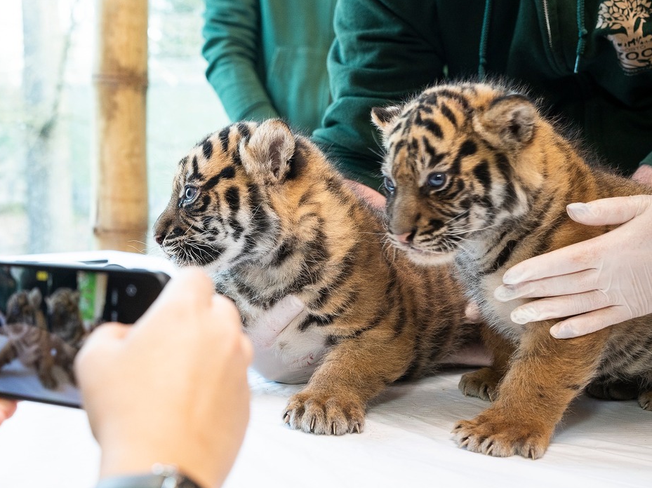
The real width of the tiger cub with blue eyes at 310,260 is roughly 16.0 centimeters.
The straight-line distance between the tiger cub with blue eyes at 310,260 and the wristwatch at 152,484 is 49.2 centimeters.
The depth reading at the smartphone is 75.2 centimeters.
